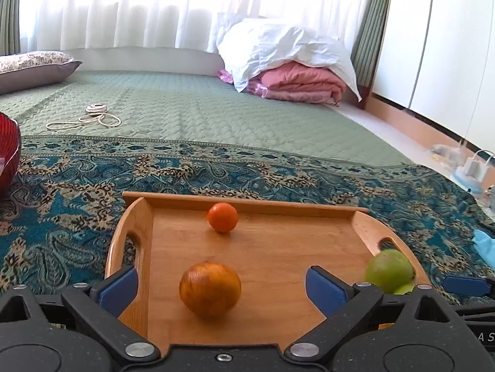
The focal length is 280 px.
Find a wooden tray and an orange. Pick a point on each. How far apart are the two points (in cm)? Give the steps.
Wooden tray: at (276, 241), depth ≈ 34.7 cm
Orange: at (209, 286), depth ≈ 21.4 cm
Offset across the image ≈ 7.9 cm
Depth offset = 34.7 - 21.4 = 13.3 cm
Total distance = √(offset across the image² + depth offset²) = √(7.9² + 13.3²) = 15.5 cm
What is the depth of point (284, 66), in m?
1.220
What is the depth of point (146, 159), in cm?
48.6
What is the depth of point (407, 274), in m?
0.256
